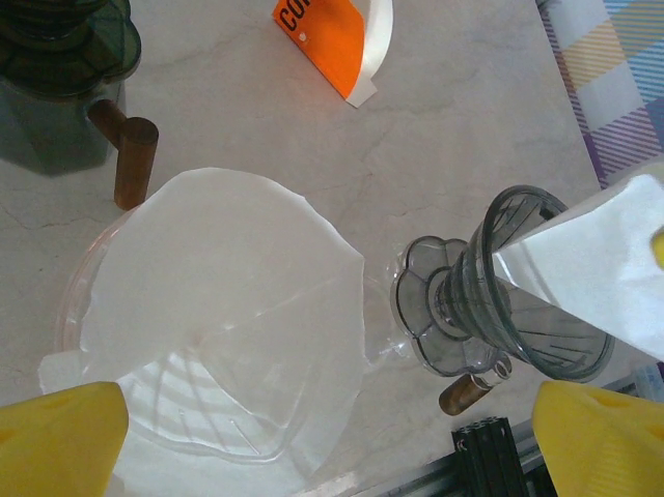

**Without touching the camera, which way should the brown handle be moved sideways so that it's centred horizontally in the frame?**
left

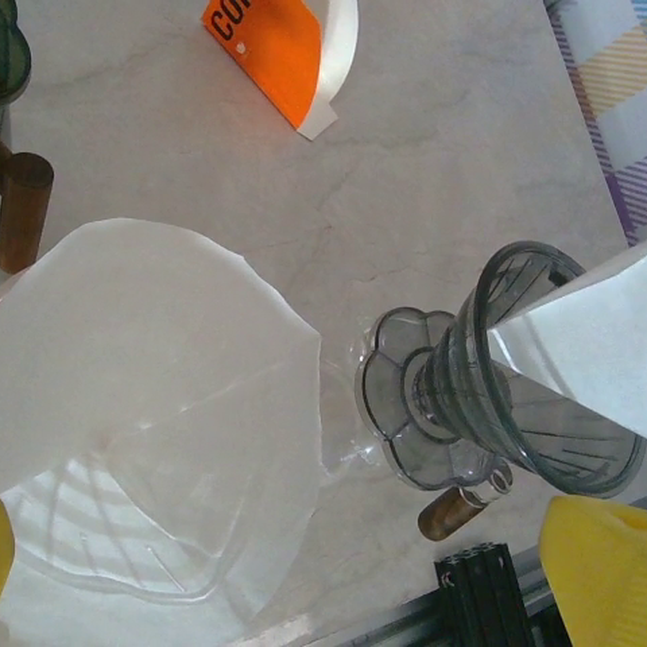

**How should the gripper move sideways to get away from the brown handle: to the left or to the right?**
left

